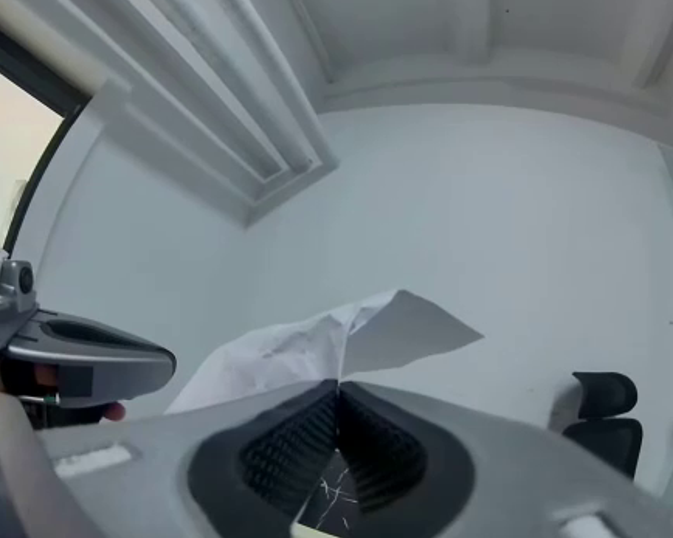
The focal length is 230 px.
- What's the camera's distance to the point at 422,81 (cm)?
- 150.8 cm
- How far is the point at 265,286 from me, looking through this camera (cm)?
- 124.8 cm
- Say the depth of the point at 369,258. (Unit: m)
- 1.085 m
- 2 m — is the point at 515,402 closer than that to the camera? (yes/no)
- yes
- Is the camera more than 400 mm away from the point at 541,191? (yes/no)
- yes
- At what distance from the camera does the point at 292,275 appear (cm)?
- 120.7 cm
